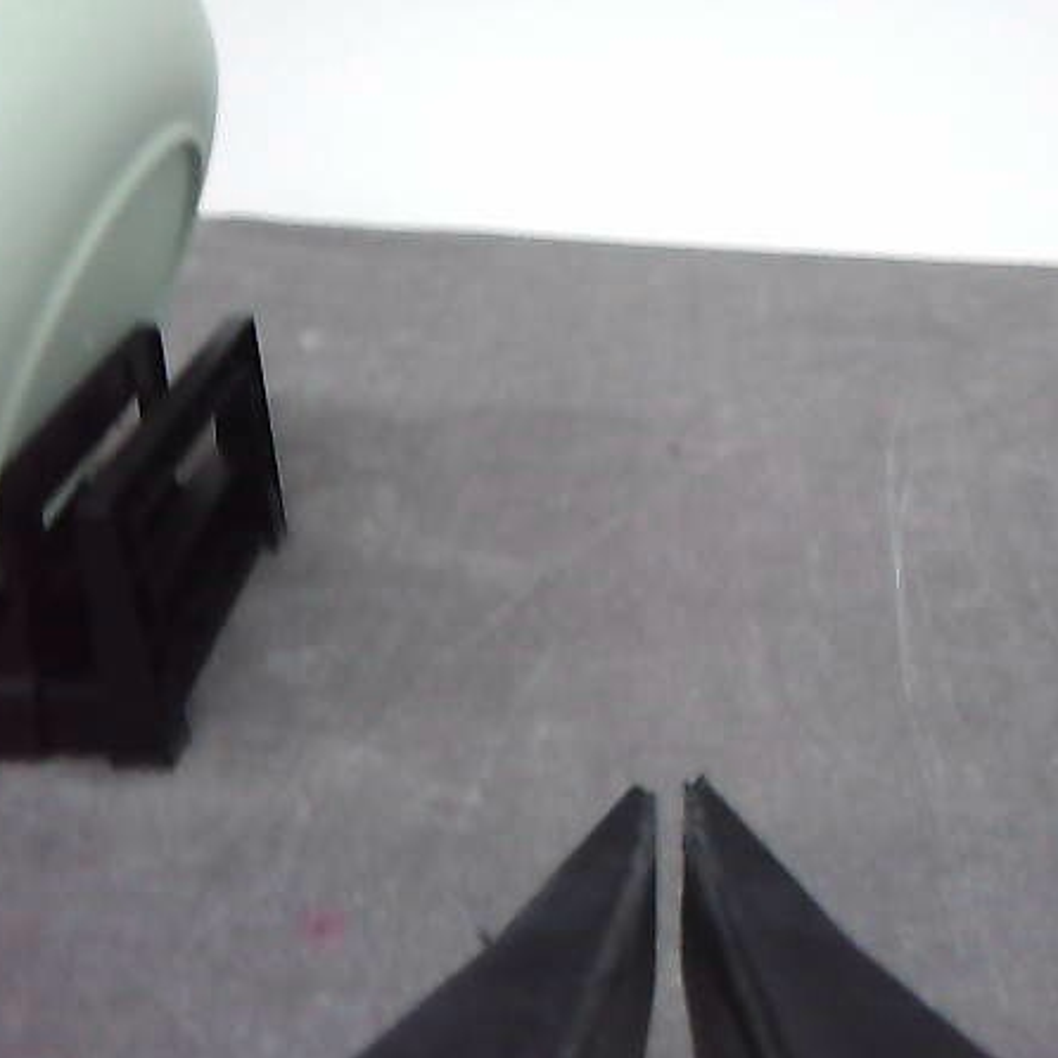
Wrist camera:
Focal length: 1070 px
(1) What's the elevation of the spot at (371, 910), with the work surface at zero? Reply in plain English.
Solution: Measured up from the work surface, the spot at (371, 910) is at 0 millimetres.
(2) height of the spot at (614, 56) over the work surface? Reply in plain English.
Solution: Measured up from the work surface, the spot at (614, 56) is at 111 millimetres.
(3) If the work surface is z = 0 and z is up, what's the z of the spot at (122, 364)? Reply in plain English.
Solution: Relative to the work surface, the height of the spot at (122, 364) is 76 millimetres.
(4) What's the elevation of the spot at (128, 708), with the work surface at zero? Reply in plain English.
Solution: Measured up from the work surface, the spot at (128, 708) is at 18 millimetres.
